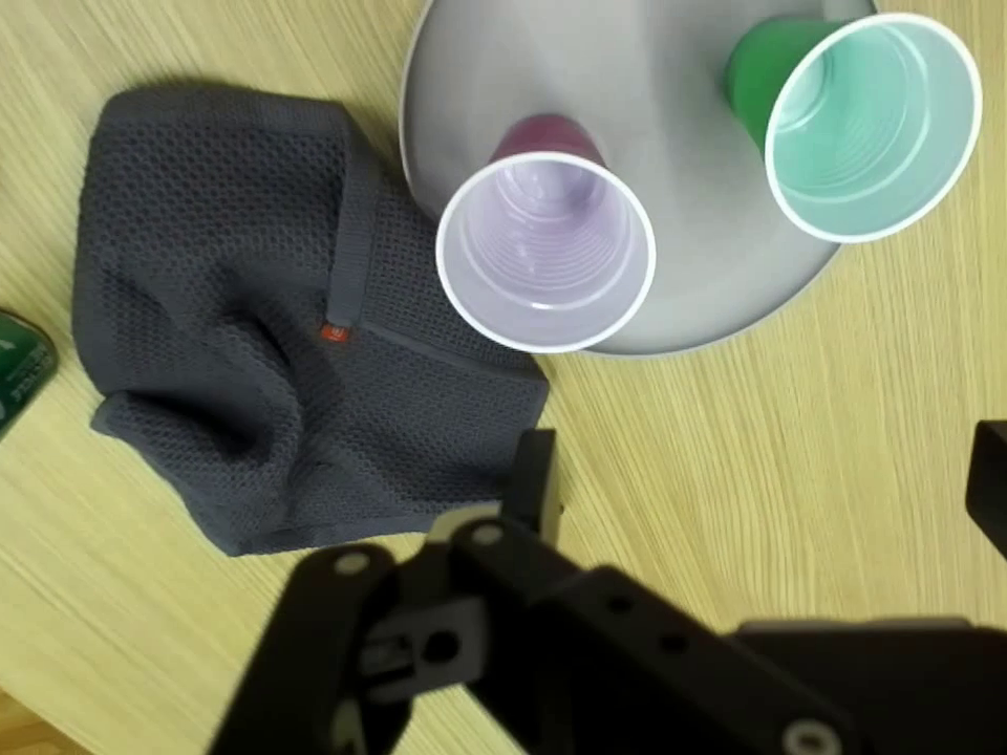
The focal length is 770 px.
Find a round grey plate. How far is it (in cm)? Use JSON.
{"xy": [677, 252], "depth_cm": 45.7}
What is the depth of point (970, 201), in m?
0.463
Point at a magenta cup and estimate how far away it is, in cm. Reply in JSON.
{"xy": [545, 252], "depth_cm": 42.5}
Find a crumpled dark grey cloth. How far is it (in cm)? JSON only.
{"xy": [227, 241], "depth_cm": 38.3}
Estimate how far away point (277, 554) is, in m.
0.569
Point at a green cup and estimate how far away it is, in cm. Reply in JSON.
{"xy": [871, 130], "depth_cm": 37.1}
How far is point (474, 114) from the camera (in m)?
0.402
